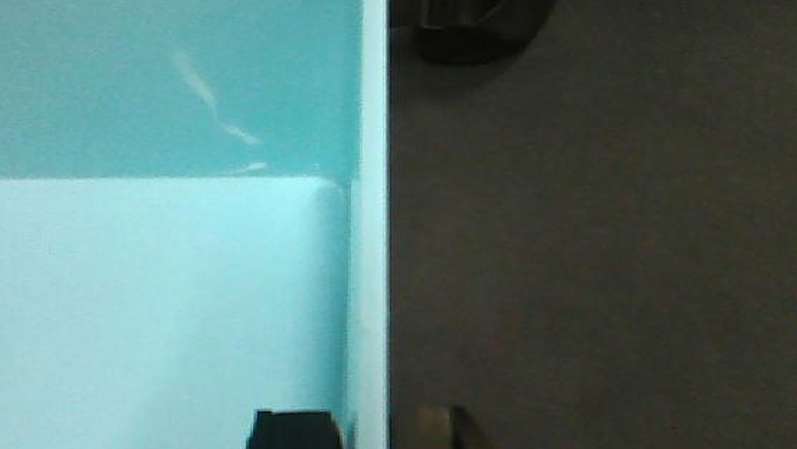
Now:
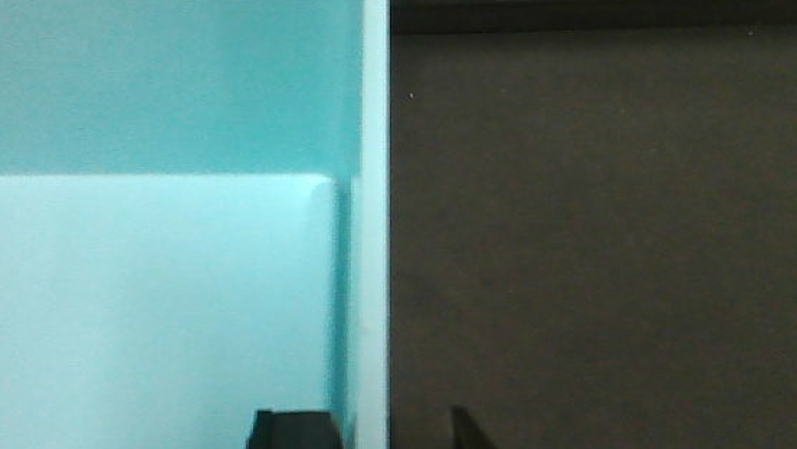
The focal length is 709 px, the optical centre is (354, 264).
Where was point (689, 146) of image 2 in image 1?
[729, 150]
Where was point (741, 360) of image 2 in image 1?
[780, 370]
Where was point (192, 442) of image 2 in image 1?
[226, 421]
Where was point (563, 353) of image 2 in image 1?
[594, 356]
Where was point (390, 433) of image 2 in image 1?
on the gripper
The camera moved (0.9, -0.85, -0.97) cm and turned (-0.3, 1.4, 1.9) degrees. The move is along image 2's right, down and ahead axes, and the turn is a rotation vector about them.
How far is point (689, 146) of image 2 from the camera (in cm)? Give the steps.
Same point in image 1: (729, 150)
Lens distortion: small
Corrected for the turn = (729, 150) rotated by (0.3, -1.4, -1.9) degrees = (703, 136)
Parallax in x = 703 − 689 = 14 px
Pixels from centre = 703 − 354 = 349 px
Depth = (focal length × move right − pixels from centre × move ahead) ÷ parallax = (709 × 0.9 − 349 × (-0.97)) ÷ 14 = (638.1 − (-338.53)) ÷ 14 = 976.63 ÷ 14 = 69.8 cm
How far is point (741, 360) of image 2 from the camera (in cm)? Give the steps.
Same point in image 1: (780, 370)
Lens distortion: small
Corrected for the turn = (780, 370) rotated by (0.3, -1.4, -1.9) degrees = (760, 351)
Parallax in x = 760 − 741 = 19 px
Pixels from centre = 760 − 354 = 406 px
Depth = (focal length × move right − pixels from centre × move ahead) ÷ parallax = (709 × 0.9 − 406 × (-0.97)) ÷ 19 = (638.1 − (-393.82)) ÷ 19 = 1031.92 ÷ 19 = 54.3 cm
